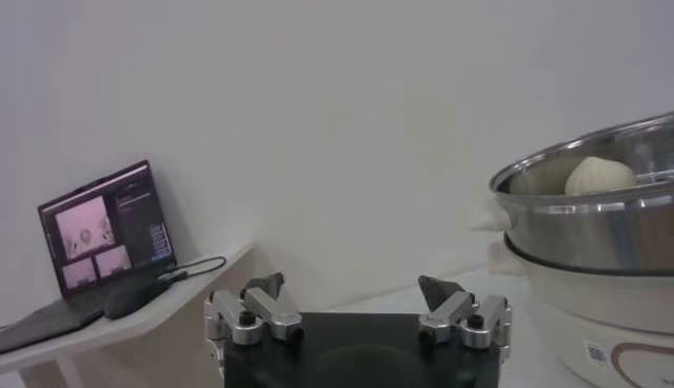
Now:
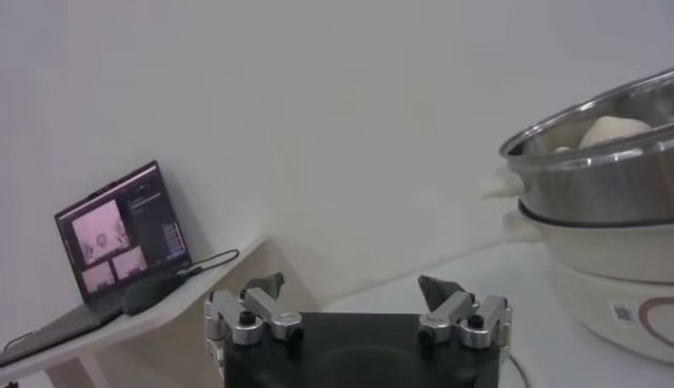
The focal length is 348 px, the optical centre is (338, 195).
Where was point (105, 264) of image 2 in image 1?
[88, 260]
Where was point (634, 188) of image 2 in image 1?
[614, 239]
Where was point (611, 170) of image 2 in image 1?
[594, 219]
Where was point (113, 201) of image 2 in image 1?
[100, 198]
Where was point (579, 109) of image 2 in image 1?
[567, 146]
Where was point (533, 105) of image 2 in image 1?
[524, 135]
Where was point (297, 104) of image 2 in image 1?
[294, 116]
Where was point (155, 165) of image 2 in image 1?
[146, 164]
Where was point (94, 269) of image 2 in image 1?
[75, 265]
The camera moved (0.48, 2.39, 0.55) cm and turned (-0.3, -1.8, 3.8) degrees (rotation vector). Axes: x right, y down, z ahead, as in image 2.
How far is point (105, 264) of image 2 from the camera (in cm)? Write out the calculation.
In image 1: (88, 260)
Lens distortion: small
Corrected for the turn = (88, 260) rotated by (0.3, 1.8, -3.8) degrees = (109, 272)
Parallax in y = 272 - 264 = 8 px, too small to triangulate
Depth by eye ≈ 86.8 cm
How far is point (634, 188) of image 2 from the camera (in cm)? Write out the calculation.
In image 1: (614, 239)
Lens distortion: small
Corrected for the turn = (614, 239) rotated by (0.3, 1.8, -3.8) degrees = (634, 219)
Parallax in y = 219 - 188 = 31 px
Pixels from centre = 219 - 195 = 24 px
Depth = (focal length * move down - pixels from centre * move ahead) / parallax = (348 * 2.39 - 24 * 0.55) / 31 = (831.72 - 13.2) / 31 = 818.52 / 31 = 26.4 cm
